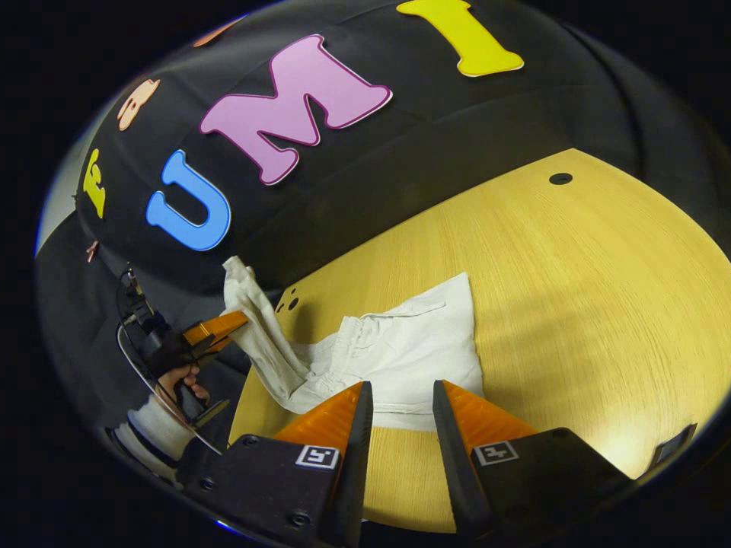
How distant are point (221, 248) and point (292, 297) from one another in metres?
0.358

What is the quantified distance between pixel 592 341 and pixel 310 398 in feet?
1.548

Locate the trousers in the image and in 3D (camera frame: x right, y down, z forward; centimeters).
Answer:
(403,353), at (5.5, 13.5, 34.4)

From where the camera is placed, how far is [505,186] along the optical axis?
0.514 meters

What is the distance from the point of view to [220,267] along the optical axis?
0.844 metres

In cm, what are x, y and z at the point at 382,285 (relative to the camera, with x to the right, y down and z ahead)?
(4.0, 3.0, 57.9)

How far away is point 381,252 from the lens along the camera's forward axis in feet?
2.276

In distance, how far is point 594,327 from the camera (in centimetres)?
19.2

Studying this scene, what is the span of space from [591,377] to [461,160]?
23.99 inches

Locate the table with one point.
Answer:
(592,304)

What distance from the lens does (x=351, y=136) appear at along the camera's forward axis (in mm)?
508

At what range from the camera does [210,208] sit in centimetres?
64.7

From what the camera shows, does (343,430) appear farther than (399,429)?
No

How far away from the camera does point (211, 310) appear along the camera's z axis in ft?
3.259

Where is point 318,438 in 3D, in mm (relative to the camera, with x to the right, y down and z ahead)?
(-24, 82, 85)

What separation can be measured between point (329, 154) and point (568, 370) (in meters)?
0.675

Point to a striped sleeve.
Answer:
(148, 429)

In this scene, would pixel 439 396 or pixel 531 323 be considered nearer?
pixel 439 396

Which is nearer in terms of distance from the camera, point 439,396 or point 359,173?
point 439,396

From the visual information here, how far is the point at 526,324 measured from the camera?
0.883ft
